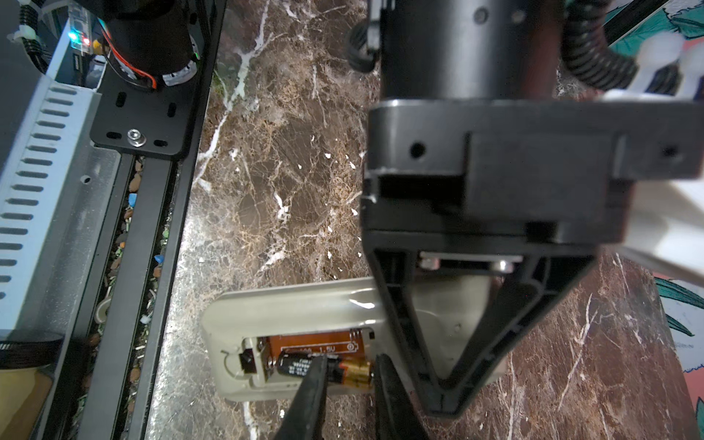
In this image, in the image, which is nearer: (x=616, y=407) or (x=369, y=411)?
(x=369, y=411)

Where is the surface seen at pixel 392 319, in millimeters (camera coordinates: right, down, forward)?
(15, 30, 86)

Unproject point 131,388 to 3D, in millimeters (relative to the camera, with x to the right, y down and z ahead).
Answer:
(-168, 116, 190)

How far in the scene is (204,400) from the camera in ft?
0.65

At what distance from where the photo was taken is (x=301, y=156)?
278 millimetres

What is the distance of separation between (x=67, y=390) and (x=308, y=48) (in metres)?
0.39

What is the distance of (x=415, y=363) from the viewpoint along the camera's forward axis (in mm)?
94

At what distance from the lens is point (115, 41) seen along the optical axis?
0.20 m

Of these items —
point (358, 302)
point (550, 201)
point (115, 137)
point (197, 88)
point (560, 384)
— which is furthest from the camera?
point (560, 384)

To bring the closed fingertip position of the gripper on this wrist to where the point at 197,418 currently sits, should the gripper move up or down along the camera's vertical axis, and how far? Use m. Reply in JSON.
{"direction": "down", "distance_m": 0.090}

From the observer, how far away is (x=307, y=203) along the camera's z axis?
0.27m

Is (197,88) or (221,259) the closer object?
(221,259)

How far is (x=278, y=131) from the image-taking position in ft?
0.91

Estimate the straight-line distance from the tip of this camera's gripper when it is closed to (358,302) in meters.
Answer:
0.02

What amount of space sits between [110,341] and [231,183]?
15.1 centimetres

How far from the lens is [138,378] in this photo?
0.632ft

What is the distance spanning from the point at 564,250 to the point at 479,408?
28.2 centimetres

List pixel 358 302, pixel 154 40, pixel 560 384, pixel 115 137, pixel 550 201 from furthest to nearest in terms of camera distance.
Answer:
pixel 560 384
pixel 115 137
pixel 154 40
pixel 358 302
pixel 550 201

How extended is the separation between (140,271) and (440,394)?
24.0 centimetres

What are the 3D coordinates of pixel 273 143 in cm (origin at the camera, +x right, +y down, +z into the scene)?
(-8.3, -8.6, 27.1)

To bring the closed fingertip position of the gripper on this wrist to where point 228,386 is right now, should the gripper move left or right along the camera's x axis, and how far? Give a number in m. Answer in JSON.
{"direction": "left", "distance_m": 0.053}

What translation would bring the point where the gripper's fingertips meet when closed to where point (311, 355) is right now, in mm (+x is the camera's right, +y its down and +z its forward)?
(-15, 2, 14)

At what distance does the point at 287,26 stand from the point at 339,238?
26.7 centimetres

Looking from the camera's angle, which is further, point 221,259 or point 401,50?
point 221,259

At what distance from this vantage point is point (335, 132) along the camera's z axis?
299 millimetres

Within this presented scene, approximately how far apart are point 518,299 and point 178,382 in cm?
24.2

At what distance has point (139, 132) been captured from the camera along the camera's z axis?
22.0cm
